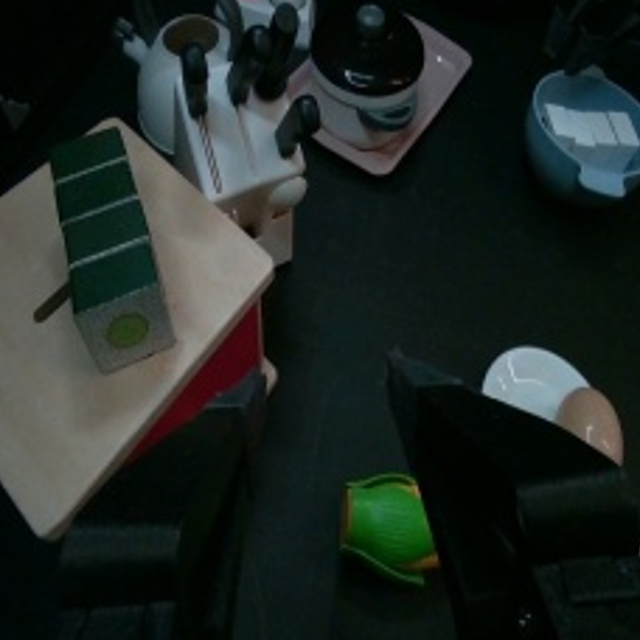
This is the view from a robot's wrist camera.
> For the point at (576, 301) and the point at (214, 301), whose distance to the camera is larger? Reply in plain English.
The point at (576, 301), by depth.
> What distance separates the dark pot near (374, 63) from the camera? Reply in plain English.
Depth: 456 millimeters.
> What is the distance between the camera and the point at (456, 225)? Reply in plain English.
Estimated at 465 millimeters.
> The point at (9, 172) or the point at (307, 467), which one's closer? Reply in plain English.
Should be the point at (307, 467).
> Find the depth of the point at (284, 150). Reply in plain English.
The point at (284, 150) sits about 306 millimeters away.
> Say how far the point at (214, 301) is from the dark pot near (374, 63). Reply in plain English.
About 303 millimeters, straight-line.
> camera to the point at (298, 357) distance pls
Reply in plain English.
Around 389 millimeters.
